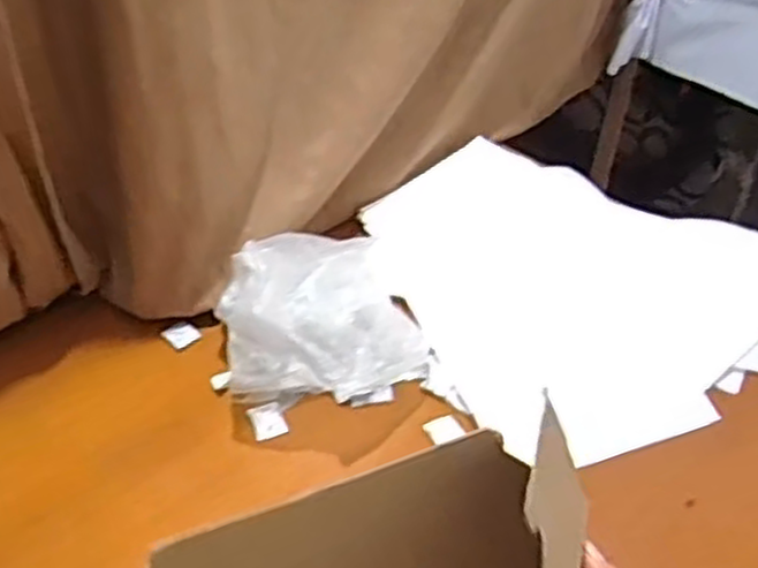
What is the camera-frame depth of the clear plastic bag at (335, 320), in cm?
86.6
